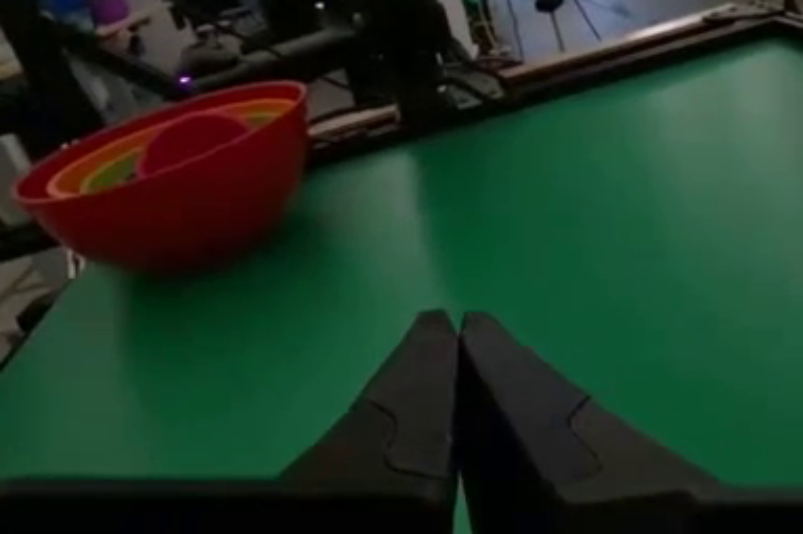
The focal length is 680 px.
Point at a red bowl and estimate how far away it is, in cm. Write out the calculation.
Position in the image: (168, 223)
Opposite edges: (53, 234), (307, 146)
Apparent span = sqrt((307 - 53)^2 + (234 - 146)^2) = 269 px
True span ≈ 20.5 cm
Distance = focal length * true span / apparent span = 680 * 20.5 / 269 = 51.8 cm
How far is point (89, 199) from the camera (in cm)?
48.2
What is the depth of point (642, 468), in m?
0.06
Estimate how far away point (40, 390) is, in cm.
47.3
